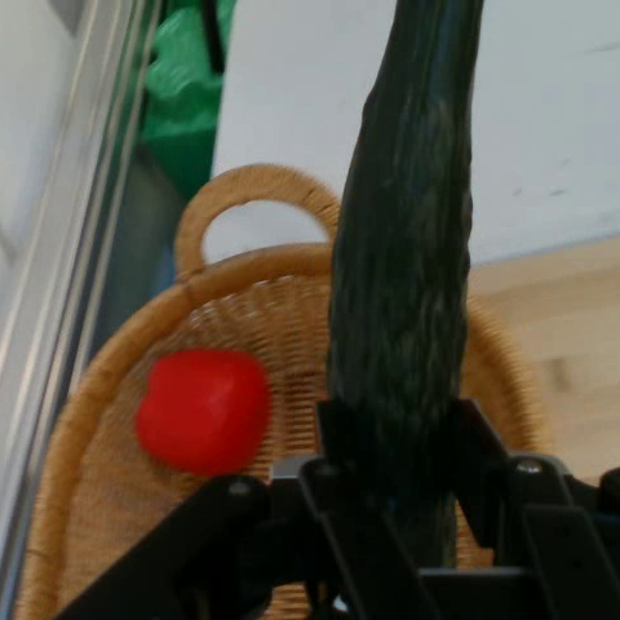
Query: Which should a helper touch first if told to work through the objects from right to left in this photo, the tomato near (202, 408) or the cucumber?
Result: The cucumber.
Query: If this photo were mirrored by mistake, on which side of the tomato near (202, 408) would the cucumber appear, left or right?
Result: Left.
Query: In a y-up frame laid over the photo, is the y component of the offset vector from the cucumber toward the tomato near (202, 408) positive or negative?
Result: Negative.
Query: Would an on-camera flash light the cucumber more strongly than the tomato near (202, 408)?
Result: Yes.
